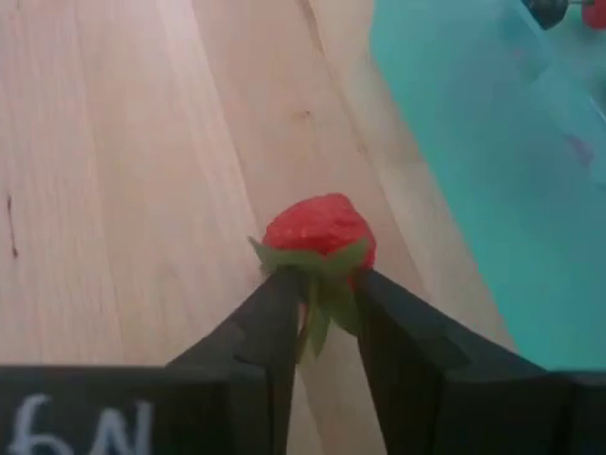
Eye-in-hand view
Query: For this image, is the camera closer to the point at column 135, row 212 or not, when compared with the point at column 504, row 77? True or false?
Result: False.
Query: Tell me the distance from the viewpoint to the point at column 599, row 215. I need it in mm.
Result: 92
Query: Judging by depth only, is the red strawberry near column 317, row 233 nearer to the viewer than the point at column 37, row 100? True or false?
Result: True.
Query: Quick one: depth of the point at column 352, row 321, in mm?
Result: 109
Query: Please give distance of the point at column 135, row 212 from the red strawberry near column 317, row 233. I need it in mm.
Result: 63
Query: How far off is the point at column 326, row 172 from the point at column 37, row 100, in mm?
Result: 107
